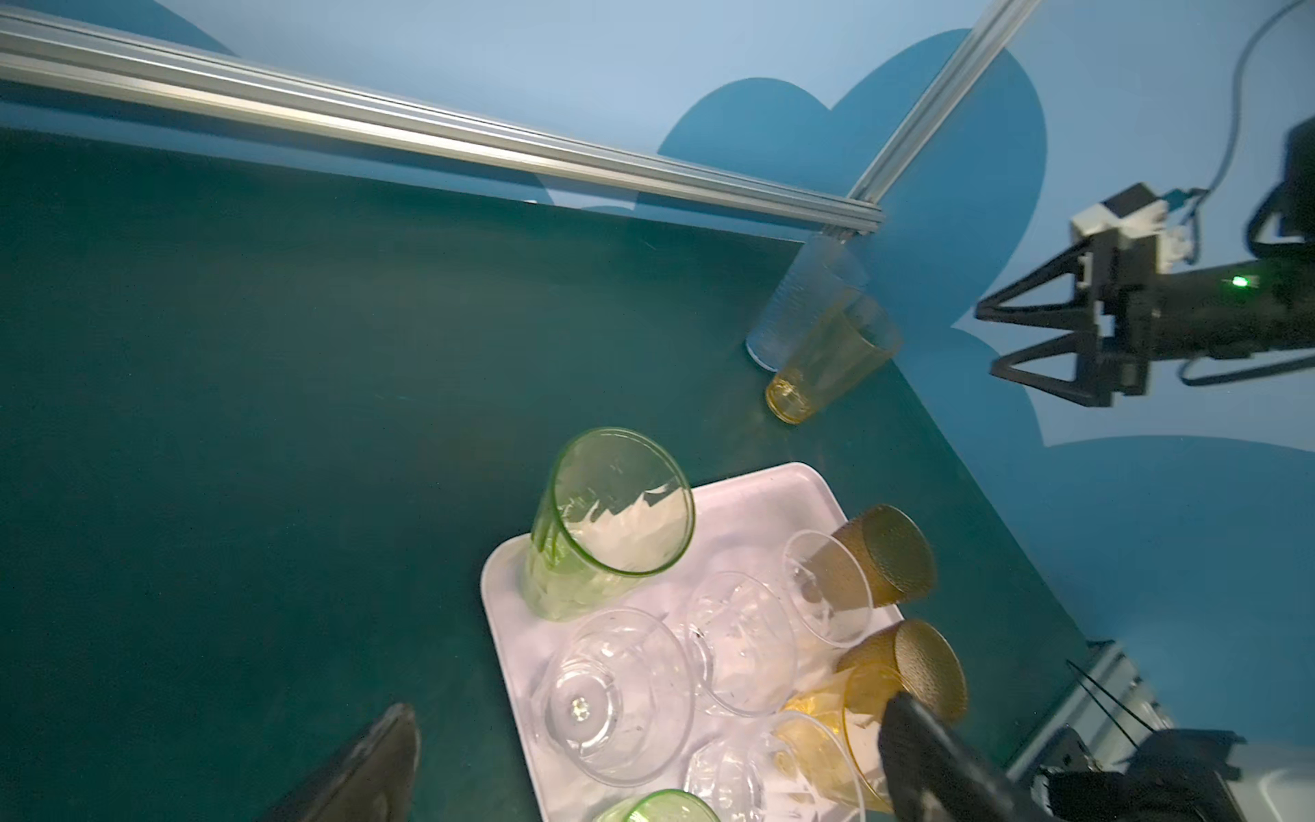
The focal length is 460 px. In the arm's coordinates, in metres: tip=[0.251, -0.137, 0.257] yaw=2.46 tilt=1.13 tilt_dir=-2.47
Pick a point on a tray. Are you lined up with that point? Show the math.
Tray: at (769, 503)
Spot straight below the gripper: (481, 757)
Gap right in the picture ~ 0.245 m
Gap up in the picture ~ 0.210 m
Picture right, in the arm's axes = (cos(yaw), sin(yaw)) = (cos(2.46), sin(2.46)) = (-0.777, 0.630)
Picture up, in the arm's axes = (-sin(yaw), cos(yaw)) = (-0.630, -0.777)
Move = gap right * picture right + gap up * picture up = 0.245 * (-0.777, 0.630) + 0.210 * (-0.630, -0.777) = (-0.323, -0.009) m
New position = tip + move = (0.251, -0.137) + (-0.323, -0.009) = (-0.072, -0.146) m
Length of the move = sqrt((-0.323)**2 + (-0.009)**2) = 0.323 m
Lined up (within 0.02 m)? 0.323 >= 0.02, so no
